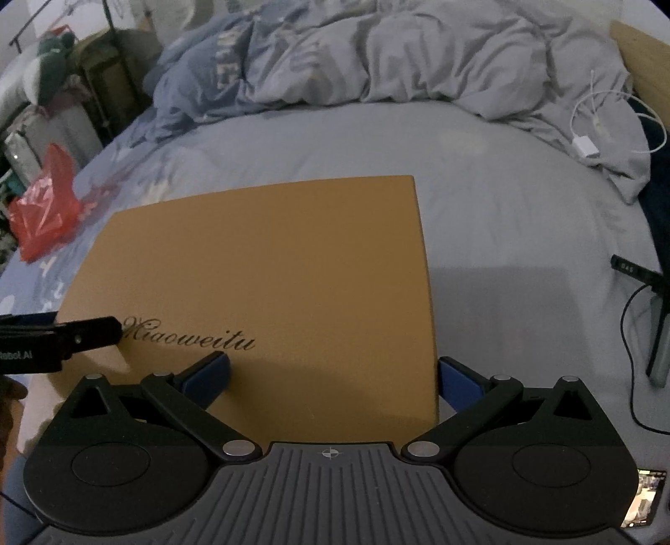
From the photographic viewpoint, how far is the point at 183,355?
139 millimetres

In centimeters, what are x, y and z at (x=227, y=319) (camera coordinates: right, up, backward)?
(-5.1, -1.8, -14.8)

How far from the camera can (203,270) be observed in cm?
16.9

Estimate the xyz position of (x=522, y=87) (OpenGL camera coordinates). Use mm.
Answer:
(421, 425, -502)

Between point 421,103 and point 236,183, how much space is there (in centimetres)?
47.0

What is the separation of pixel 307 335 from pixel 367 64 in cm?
73.7

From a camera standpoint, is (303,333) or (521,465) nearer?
(521,465)

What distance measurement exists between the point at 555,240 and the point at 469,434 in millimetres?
430

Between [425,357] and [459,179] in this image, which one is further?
[459,179]

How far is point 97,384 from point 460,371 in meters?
0.121

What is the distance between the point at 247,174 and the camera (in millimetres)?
525

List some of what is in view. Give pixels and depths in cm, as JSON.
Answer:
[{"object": "lid", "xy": [268, 289], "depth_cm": 15.5}]

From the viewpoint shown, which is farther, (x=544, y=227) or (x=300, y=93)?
(x=300, y=93)

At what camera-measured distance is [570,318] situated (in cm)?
29.4

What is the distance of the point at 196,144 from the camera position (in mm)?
643

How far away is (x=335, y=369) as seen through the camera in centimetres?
12.7

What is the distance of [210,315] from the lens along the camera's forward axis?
0.494 ft

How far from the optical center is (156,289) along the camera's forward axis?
0.166 metres
